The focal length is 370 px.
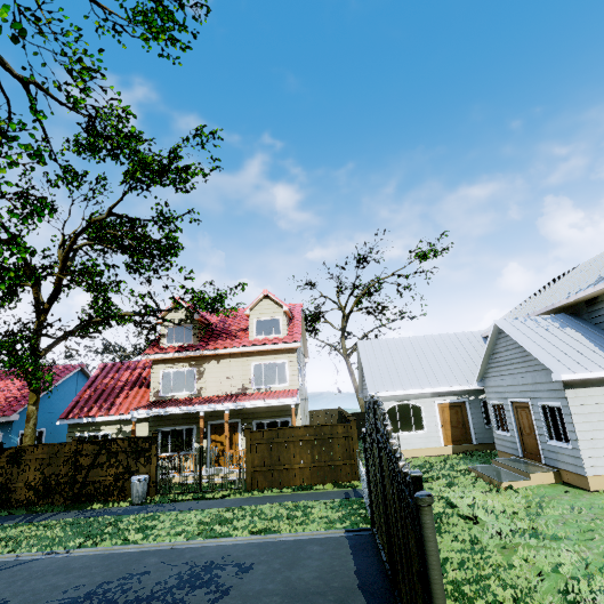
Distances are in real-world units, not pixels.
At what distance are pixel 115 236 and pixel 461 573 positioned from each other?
20.1m

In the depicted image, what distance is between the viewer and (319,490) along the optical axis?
14.3 metres

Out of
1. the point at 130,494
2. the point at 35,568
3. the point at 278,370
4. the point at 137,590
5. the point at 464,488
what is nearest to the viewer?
the point at 137,590

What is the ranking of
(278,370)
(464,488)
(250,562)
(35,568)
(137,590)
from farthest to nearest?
(278,370) → (464,488) → (35,568) → (250,562) → (137,590)

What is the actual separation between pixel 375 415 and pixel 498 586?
343 cm

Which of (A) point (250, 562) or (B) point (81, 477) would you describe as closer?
(A) point (250, 562)

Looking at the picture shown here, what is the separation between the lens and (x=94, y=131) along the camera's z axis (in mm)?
21325

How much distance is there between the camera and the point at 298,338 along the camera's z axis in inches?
786

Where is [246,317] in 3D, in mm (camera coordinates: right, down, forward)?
(-3496, 1015, 23138)

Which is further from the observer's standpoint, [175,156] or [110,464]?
[110,464]

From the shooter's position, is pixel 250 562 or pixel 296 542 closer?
pixel 250 562

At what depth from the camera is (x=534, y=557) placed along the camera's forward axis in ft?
23.8

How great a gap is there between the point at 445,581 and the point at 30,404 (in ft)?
62.2

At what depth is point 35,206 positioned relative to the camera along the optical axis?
35.6 ft

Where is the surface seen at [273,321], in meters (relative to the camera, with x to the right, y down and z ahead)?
(-1.58, 1.10, 20.61)

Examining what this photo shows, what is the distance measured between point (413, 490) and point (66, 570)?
963 cm

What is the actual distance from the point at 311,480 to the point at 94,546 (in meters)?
7.49

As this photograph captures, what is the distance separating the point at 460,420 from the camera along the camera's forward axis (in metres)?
19.0

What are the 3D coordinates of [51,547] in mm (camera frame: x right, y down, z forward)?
(-7015, 6904, 10611)

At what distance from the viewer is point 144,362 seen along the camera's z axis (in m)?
24.2

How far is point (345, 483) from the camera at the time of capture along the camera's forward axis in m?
14.5

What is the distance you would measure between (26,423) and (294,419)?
1243 cm

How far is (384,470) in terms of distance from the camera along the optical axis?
21.8ft
